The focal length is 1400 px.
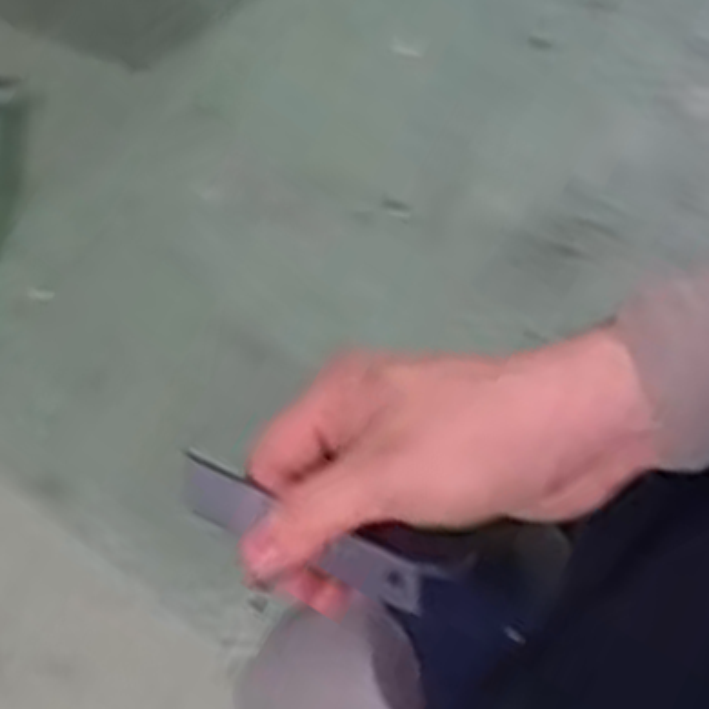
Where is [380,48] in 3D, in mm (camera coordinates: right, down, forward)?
(35, -400, 1804)

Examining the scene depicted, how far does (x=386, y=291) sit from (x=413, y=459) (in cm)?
125.0

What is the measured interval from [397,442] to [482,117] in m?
1.360

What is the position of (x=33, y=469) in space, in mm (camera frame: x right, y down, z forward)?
(-372, 133, 1620)

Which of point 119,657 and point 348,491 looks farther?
point 119,657

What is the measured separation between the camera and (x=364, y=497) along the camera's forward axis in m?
0.465

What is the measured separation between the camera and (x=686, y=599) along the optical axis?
17.61 inches

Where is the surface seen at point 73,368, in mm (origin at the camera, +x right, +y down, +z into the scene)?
(-337, 16, 1671)

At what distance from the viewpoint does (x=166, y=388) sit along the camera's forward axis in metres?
1.685

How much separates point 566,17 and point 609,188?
294 mm

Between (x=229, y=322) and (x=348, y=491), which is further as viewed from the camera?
(x=229, y=322)

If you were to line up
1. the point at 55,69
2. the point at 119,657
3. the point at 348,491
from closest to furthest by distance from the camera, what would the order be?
the point at 348,491, the point at 119,657, the point at 55,69

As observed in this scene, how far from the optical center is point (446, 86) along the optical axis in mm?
1795

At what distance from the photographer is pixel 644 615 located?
453mm

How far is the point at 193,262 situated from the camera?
1725mm

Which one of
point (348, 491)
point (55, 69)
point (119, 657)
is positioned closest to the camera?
point (348, 491)

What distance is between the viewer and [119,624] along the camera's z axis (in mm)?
1491

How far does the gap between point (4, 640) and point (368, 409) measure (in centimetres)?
107.4

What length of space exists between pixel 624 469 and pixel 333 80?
132.6 cm

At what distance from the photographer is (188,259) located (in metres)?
1.727

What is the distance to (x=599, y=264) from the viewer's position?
1.725 m

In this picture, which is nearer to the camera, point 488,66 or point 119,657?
point 119,657

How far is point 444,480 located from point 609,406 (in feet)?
0.193
